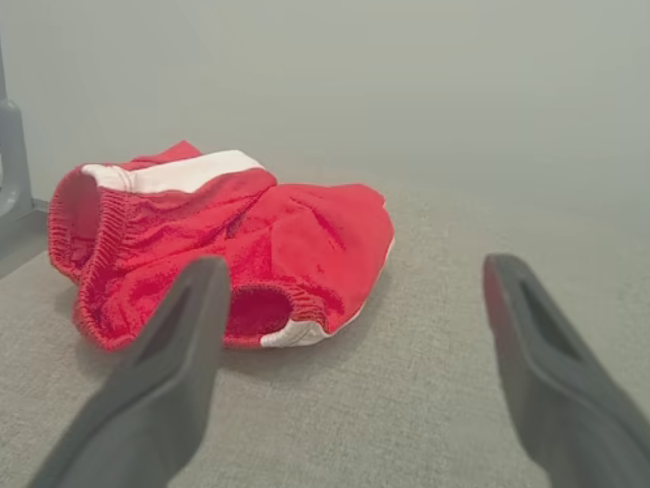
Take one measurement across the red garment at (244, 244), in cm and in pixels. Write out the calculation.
True size ≈ 17.5 cm
Edge pixels: (50, 246), (390, 243)
Size in the image = √((390 - 50)² + (246 - 243)²) = 340 px
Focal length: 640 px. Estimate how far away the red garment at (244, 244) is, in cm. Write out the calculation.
Depth = focal length · true size / size in the image = 640 · 17.5 / 340 = 32.9 cm
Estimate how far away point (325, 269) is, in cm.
32.4
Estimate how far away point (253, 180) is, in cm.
36.9
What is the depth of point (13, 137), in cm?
99.3
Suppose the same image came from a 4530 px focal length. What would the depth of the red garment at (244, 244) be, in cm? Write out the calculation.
Depth = focal length · true size / size in the image = 4530 · 17.5 / 340 = 233.2 cm
